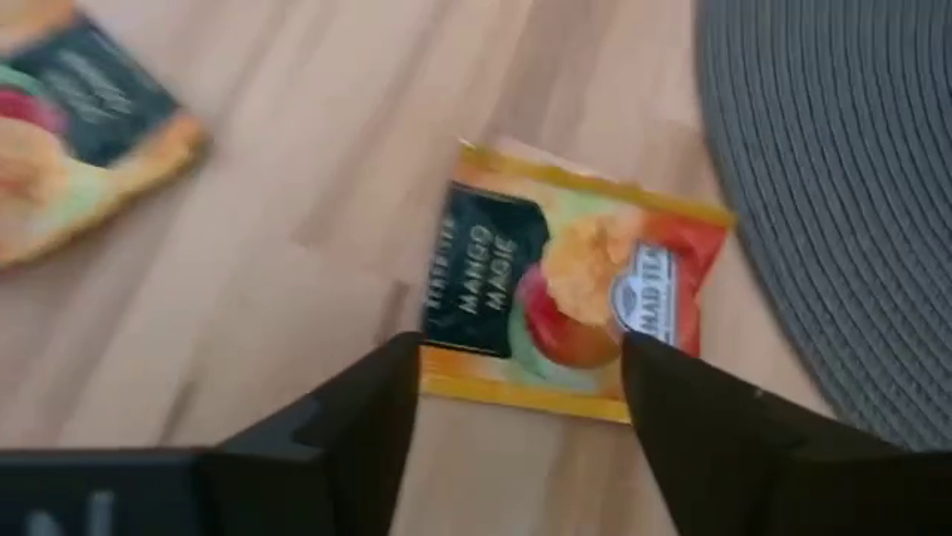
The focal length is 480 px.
Question: Along the viewing direction, how far away is the tea bag at x=573, y=283 (centimetres)?
Answer: approximately 12.9 cm

Question: Is the tea bag at x=573, y=283 within 4 cm of the gripper's line of approach?
Answer: yes

